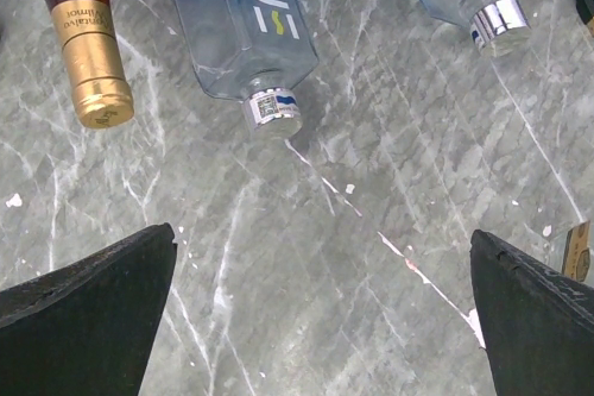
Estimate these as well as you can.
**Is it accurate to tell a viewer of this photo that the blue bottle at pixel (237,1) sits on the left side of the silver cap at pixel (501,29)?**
yes

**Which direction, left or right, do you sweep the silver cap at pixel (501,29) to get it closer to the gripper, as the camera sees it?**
left

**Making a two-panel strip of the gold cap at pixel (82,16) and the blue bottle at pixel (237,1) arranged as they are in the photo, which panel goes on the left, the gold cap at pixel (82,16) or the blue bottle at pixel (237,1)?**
the gold cap

